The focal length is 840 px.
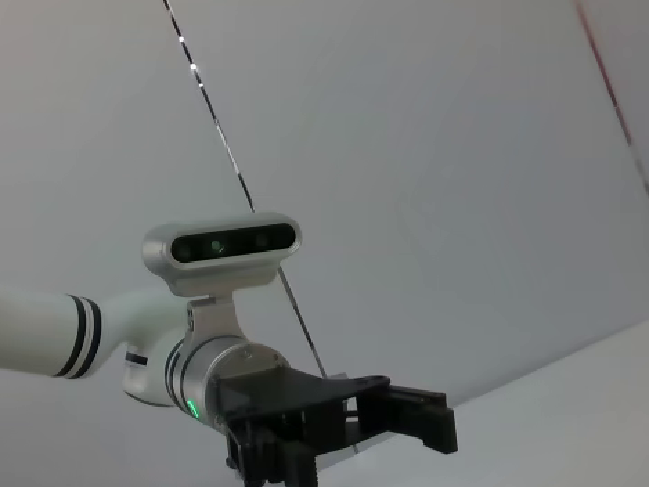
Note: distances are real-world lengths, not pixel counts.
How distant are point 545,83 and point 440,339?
294mm

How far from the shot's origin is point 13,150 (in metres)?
0.82

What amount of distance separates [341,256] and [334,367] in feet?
0.39

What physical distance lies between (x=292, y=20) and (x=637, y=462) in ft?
1.73

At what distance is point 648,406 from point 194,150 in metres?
0.49

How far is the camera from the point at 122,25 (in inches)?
32.89

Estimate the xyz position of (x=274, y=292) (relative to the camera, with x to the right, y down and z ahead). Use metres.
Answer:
(-0.052, 0.052, 0.875)

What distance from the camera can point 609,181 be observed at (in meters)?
0.92

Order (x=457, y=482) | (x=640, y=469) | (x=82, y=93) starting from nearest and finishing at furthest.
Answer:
(x=640, y=469) < (x=457, y=482) < (x=82, y=93)

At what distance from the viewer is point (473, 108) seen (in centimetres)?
89.5

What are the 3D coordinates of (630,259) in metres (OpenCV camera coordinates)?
(0.334, 0.018, 0.929)

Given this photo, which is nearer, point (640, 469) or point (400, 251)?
point (640, 469)

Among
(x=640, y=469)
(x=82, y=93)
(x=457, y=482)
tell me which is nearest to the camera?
(x=640, y=469)

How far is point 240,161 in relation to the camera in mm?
863

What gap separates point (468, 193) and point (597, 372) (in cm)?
22.5

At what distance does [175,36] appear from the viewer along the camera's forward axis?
84.3cm

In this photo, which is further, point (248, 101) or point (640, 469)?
point (248, 101)

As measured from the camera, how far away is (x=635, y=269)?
930mm

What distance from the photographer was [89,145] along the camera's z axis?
2.746 feet

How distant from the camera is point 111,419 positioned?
85.3cm

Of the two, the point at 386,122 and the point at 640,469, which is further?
the point at 386,122

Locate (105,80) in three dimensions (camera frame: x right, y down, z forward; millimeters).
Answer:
(-217, -161, 836)

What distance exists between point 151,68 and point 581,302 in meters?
0.52
